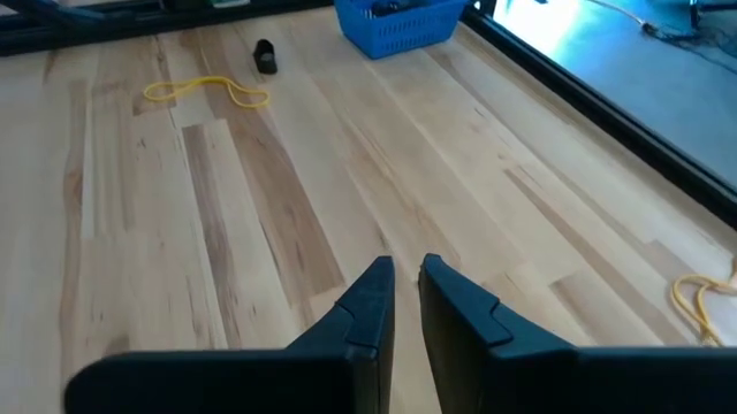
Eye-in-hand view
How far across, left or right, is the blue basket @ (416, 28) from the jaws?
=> Right by 3.9 cm
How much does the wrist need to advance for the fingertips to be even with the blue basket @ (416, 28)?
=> ~41.8 cm
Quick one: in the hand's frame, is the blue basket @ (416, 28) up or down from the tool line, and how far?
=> Up by 10.1 cm
